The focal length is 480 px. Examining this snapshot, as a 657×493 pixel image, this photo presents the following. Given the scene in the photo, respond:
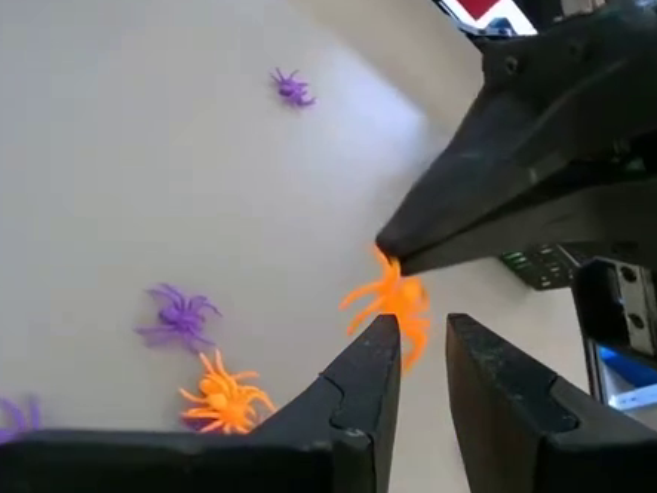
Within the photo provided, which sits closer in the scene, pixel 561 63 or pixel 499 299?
pixel 561 63

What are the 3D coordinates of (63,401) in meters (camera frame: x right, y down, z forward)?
(-0.092, 0.054, 0.173)

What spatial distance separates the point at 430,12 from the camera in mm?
523

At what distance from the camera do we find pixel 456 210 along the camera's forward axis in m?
0.12

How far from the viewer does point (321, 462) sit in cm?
3.5

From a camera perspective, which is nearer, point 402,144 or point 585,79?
point 585,79

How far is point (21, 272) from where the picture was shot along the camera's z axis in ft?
0.60

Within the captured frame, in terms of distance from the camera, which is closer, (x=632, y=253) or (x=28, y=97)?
(x=632, y=253)

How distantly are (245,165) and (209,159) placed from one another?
21 mm

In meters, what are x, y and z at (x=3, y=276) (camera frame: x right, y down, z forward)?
(-0.116, 0.011, 0.180)

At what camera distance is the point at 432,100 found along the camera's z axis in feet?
1.49

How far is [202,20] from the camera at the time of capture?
0.31 meters

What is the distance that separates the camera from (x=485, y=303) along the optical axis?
0.36 meters

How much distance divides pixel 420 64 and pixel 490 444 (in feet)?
1.49

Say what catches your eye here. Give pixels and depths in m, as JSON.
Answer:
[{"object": "spider", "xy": [396, 297], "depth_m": 0.133}]

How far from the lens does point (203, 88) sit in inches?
11.03

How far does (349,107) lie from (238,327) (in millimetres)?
204

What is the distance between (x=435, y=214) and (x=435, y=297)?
0.21 metres
